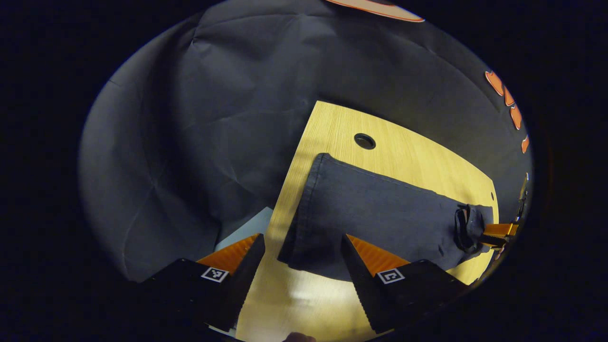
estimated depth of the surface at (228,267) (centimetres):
8
